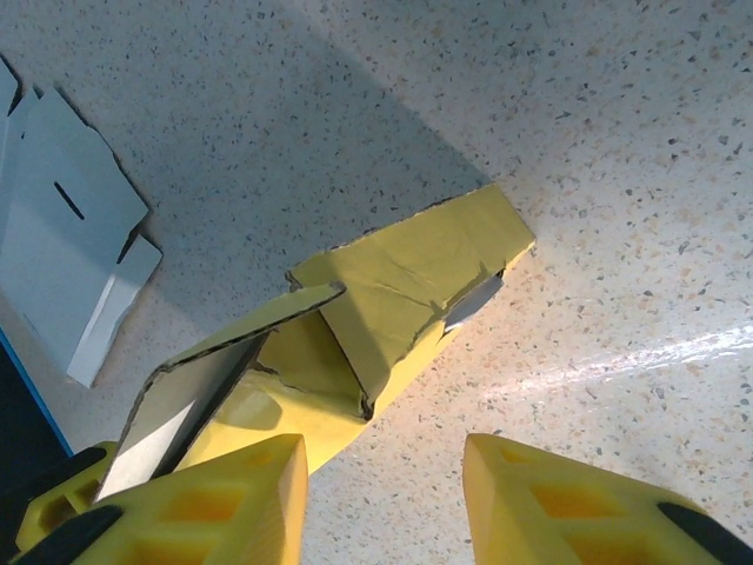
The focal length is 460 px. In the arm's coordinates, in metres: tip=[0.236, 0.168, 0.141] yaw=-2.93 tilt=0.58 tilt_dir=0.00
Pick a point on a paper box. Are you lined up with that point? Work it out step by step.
Paper box: at (77, 264)
Where the gripper would land: (548, 278)
Offset right in the picture ≈ -0.377 m
Offset up in the picture ≈ -0.046 m (measured parallel to the ground, though from here the point appears above the landing spot)
Picture right, in the arm's axes = (cos(yaw), sin(yaw)) = (cos(-2.93), sin(-2.93)) = (-0.978, -0.210)
Picture up, in the arm's axes = (-sin(yaw), cos(yaw)) = (0.210, -0.978)
Move = offset right · picture right + offset up · picture up = -0.377 · (-0.978, -0.210) + (-0.046) · (0.210, -0.978) = (0.359, 0.124) m
Goal = tip + move = (0.236, 0.168) + (0.359, 0.124) = (0.595, 0.292) m
Distance to move = √(0.359² + 0.124²) = 0.380 m
Lined up (within 0.02 m)? 0.380 ≥ 0.02, so no
